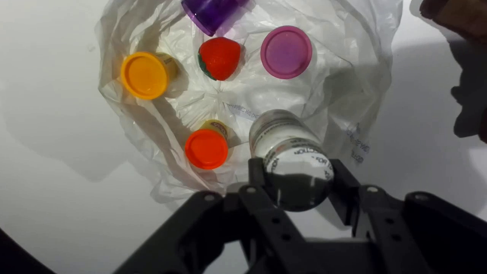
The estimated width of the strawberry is 45 mm.
